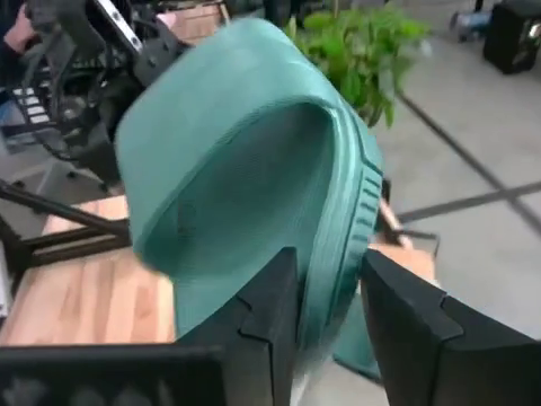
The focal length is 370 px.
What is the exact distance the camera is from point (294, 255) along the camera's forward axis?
0.100 m

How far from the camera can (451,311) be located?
0.065 m

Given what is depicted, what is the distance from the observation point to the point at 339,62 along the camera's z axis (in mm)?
446

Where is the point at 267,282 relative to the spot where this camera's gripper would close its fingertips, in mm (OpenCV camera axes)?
(-21, 0, -24)

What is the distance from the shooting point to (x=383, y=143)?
95.24 inches

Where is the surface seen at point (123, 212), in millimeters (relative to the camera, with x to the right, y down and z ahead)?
(-342, 22, 894)

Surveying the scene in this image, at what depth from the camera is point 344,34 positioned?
1.467 ft

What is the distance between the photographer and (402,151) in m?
2.315

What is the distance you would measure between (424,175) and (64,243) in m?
1.865

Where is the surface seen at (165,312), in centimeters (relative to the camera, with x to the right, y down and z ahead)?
(-18.4, 19.4, 66.8)

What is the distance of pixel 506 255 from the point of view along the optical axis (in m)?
1.585

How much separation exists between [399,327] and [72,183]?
2534 mm

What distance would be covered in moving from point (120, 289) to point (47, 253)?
21.0 centimetres

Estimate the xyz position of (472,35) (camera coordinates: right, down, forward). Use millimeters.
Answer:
(2038, -1688, 3500)

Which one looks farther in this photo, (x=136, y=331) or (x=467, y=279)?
(x=467, y=279)

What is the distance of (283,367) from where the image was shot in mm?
78

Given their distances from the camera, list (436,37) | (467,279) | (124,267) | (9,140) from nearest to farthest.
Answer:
(124,267) → (467,279) → (9,140) → (436,37)

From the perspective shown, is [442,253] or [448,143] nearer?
[442,253]

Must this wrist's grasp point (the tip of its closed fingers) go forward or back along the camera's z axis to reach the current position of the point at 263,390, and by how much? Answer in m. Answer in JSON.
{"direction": "back", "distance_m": 0.050}

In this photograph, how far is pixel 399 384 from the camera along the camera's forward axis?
7.5 cm

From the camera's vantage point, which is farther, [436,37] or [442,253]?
[436,37]

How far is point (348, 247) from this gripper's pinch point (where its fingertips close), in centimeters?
0.9

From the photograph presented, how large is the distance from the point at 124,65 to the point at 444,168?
2.161m

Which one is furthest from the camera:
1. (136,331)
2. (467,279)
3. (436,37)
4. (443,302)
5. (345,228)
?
(436,37)

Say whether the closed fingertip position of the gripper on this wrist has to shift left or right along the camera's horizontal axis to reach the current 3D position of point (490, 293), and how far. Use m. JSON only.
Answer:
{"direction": "right", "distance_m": 0.906}

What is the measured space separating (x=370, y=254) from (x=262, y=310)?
4.1 centimetres

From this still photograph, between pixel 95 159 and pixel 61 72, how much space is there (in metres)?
0.099
